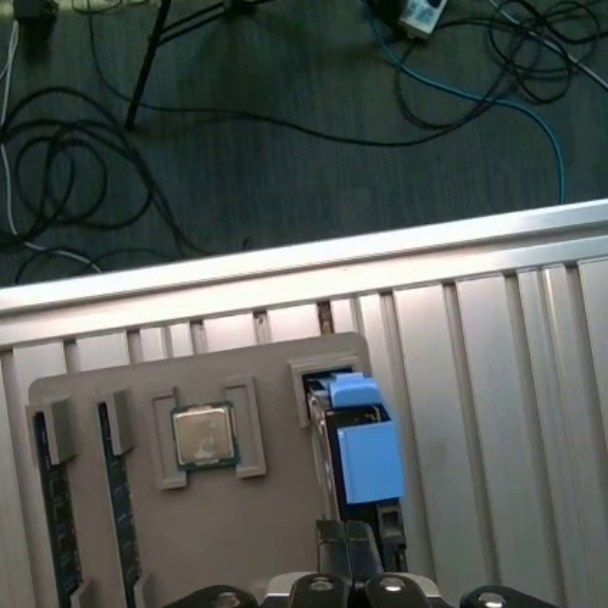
In camera coordinates, the processor chip has a depth of 33 cm.
The width across the processor chip works out to 3 cm.
Looking at the grey parts tray and the disk, the one further back is the grey parts tray.
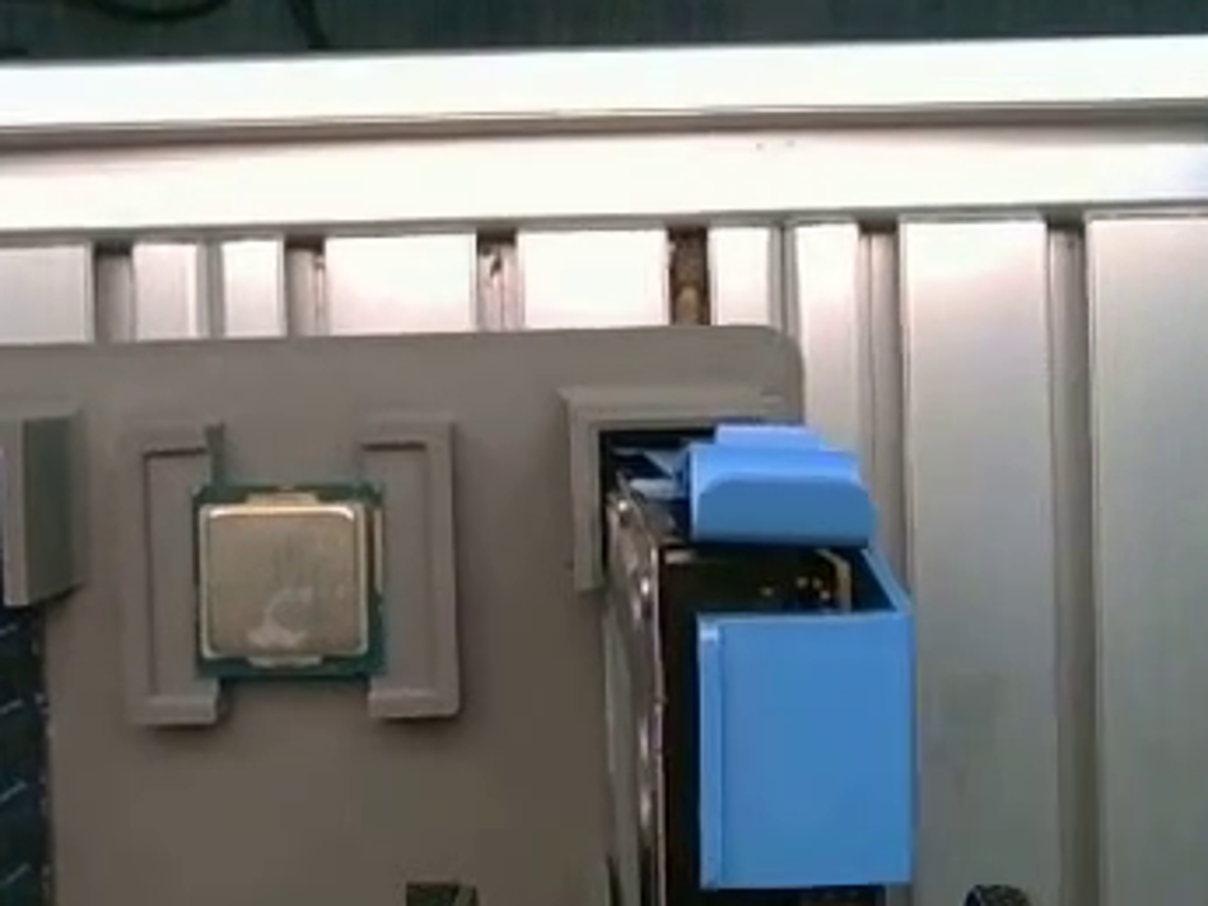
In camera coordinates, the blue bracket has a depth of 13 cm.
